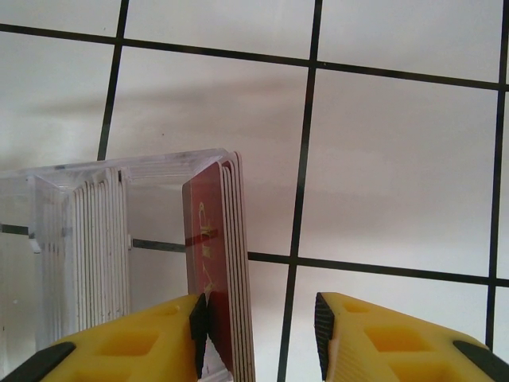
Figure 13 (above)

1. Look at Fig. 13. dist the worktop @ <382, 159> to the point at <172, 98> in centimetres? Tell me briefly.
It comes to 11.0 centimeters.
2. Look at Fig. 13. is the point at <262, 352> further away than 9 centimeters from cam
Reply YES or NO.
YES
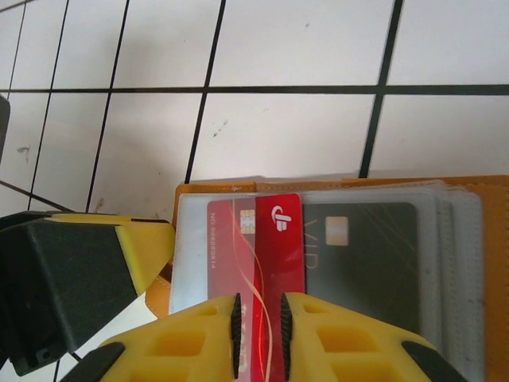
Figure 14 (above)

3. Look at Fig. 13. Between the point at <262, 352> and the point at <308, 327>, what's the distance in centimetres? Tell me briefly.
Straight line: 2.5 centimeters.
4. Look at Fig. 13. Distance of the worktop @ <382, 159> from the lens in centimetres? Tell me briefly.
Somewhere near 15.8 centimeters.
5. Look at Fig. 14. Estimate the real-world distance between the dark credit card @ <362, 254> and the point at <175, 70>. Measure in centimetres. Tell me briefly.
16.1 centimeters or so.
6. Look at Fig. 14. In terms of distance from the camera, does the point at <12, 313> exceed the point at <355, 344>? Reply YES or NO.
YES
